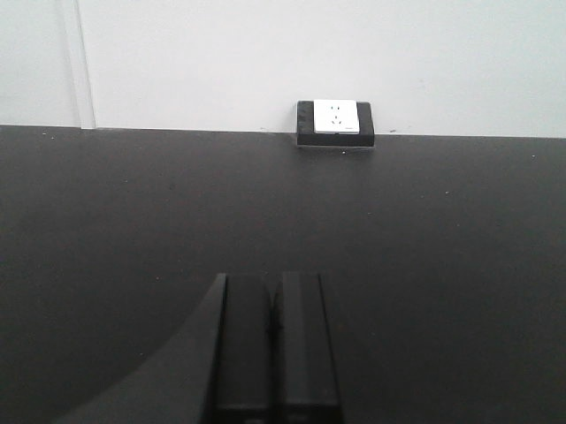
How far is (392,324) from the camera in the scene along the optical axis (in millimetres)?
371

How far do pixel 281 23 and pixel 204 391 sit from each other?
81.5 cm

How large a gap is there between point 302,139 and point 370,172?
171 millimetres

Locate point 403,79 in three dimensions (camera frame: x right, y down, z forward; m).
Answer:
(0.250, -0.220, 0.848)

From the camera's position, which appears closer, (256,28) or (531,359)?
(531,359)

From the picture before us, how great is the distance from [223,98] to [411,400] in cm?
68.4

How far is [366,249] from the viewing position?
1.584 feet

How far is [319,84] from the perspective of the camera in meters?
0.855

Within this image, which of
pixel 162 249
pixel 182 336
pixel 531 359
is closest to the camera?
pixel 182 336

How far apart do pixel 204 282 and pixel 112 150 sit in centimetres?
43.5

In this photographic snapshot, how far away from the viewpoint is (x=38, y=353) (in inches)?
13.02

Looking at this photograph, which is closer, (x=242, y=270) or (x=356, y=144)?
(x=242, y=270)

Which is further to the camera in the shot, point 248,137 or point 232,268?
point 248,137

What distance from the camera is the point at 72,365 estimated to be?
321 millimetres

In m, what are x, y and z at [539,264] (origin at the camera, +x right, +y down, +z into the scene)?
(0.279, 0.075, 0.464)

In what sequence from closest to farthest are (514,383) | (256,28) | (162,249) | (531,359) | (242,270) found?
(514,383) < (531,359) < (242,270) < (162,249) < (256,28)

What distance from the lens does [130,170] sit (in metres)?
0.685

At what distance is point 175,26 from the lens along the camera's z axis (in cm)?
81.3

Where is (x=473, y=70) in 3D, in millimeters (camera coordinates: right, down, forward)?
(379, -234, 839)

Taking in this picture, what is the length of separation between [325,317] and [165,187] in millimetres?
557

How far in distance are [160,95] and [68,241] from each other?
1.500 ft

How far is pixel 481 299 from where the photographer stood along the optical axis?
1.337 feet

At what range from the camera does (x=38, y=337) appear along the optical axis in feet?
1.135
